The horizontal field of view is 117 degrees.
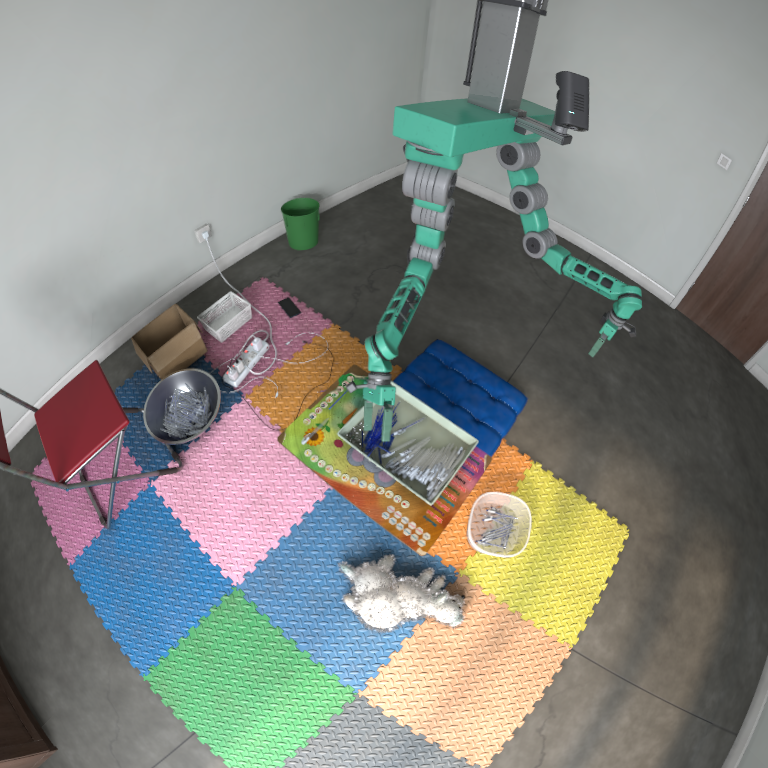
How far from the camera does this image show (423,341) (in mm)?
1868

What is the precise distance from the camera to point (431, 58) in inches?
84.17

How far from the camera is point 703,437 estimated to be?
64.05 inches

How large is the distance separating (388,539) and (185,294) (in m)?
1.763

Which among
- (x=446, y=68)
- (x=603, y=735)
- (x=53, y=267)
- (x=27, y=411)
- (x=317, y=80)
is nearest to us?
(x=603, y=735)

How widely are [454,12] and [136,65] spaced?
221.6 cm

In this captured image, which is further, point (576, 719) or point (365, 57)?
point (365, 57)

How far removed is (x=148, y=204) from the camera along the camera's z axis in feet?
4.758

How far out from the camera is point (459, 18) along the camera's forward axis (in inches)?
69.09

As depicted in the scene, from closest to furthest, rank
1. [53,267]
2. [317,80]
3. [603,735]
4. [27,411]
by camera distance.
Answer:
[603,735], [53,267], [27,411], [317,80]

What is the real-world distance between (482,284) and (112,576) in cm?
242.9

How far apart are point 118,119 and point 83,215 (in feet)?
1.509

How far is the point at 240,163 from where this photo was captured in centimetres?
173.9

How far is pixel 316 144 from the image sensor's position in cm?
206.7

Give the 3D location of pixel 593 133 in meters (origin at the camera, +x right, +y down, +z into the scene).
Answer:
(1.417, -1.694, 1.861)

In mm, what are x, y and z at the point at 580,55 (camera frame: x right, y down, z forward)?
(1262, -2109, 1508)

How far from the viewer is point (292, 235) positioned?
2.149 meters

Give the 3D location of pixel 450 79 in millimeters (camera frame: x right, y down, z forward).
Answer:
(514, -2354, 2200)

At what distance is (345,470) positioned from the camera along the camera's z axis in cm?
114.4

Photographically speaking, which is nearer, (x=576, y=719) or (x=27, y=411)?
(x=576, y=719)

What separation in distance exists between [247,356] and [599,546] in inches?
71.26

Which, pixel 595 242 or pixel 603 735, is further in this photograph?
pixel 595 242

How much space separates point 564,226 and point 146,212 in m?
2.806
